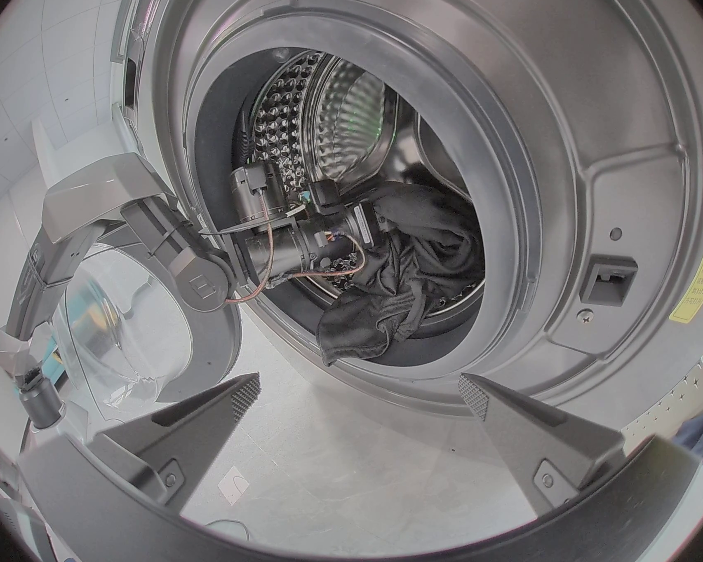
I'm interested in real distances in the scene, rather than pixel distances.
The distance of the spot at pixel [366, 457] from the spot at pixel [427, 422] is about 0.26 metres.
In camera coordinates, the spot at pixel [368, 151] has a depth of 0.35 metres.
The range from the camera to the spot at pixel [366, 457] is 0.40 metres.
The spot at pixel [427, 422] sits 0.25 metres from the camera.
From the viewpoint of this photo, the spot at pixel [198, 358] is 0.33 metres away.
Looking through the camera, the spot at pixel [283, 299] is about 0.31 metres away.
The spot at pixel [473, 114] sits 0.05 metres from the camera.
From the viewpoint of this photo, the spot at pixel [450, 372] is 0.15 metres away.
